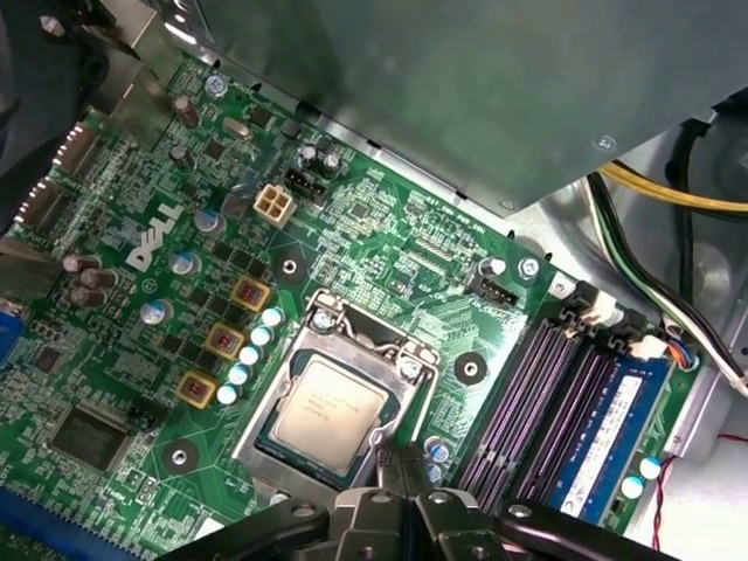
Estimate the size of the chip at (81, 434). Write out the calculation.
Real span ≈ 2.2 cm
Opposite edges: (60, 424), (120, 455)
Span in the image = sqrt((120 - 60)^2 + (455 - 424)^2) = 68 px
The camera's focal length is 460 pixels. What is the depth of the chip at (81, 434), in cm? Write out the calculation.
Distance = focal length * real span / span in the image = 460 * 2.2 / 68 = 14.9 cm
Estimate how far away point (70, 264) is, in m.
0.148
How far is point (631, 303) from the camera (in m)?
0.183
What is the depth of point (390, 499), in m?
0.109
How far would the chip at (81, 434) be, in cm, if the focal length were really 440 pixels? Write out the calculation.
Distance = focal length * real span / span in the image = 440 * 2.2 / 68 = 14.2 cm
